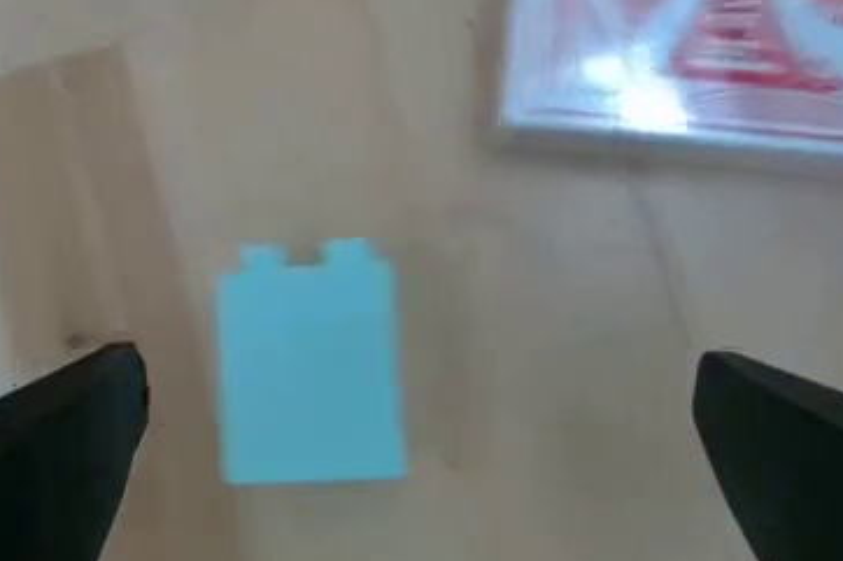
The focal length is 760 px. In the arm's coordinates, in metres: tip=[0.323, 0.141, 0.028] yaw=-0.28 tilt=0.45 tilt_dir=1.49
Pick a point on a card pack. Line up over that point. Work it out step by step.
Card pack: pixel (795, 1)
Going straight down, the gripper lands at: (425, 362)
Gap right in the image ≈ 0.064 m
Gap up in the image ≈ 0.063 m
Image right, in the arm's axes = (cos(yaw), sin(yaw)) = (cos(-0.28), sin(-0.28)) = (0.961, -0.276)
Image up, in the arm's axes = (-sin(yaw), cos(yaw)) = (0.276, 0.961)
Move = gap right · image right + gap up · image up = 0.064 · (0.961, -0.276) + 0.063 · (0.276, 0.961) = (0.079, 0.043) m
Goal = tip + move = (0.323, 0.141) + (0.079, 0.043) = (0.402, 0.184) m
Distance to move = √(0.079² + 0.043²) = 0.090 m
Lined up to begin with (within 0.02 m)? 0.090 ≥ 0.02, so no
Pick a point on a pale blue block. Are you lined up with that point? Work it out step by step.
Pale blue block: pixel (313, 364)
Going straight down, the gripper lands at: (425, 362)
Gap right in the image ≈ -0.020 m
Gap up in the image ≈ 0.001 m
Image right, in the arm's axes = (cos(yaw), sin(yaw)) = (cos(-0.28), sin(-0.28)) = (0.961, -0.276)
Image up, in the arm's axes = (-sin(yaw), cos(yaw)) = (0.276, 0.961)
Move = gap right · image right + gap up · image up = -0.020 · (0.961, -0.276) + 0.001 · (0.276, 0.961) = (-0.019, 0.006) m
Goal = tip + move = (0.323, 0.141) + (-0.019, 0.006) = (0.304, 0.147) m
Distance to move = √((-0.019)² + 0.006²) = 0.01992 m
Lined up (within 0.02 m)? 0.01992 < 0.02, so yes
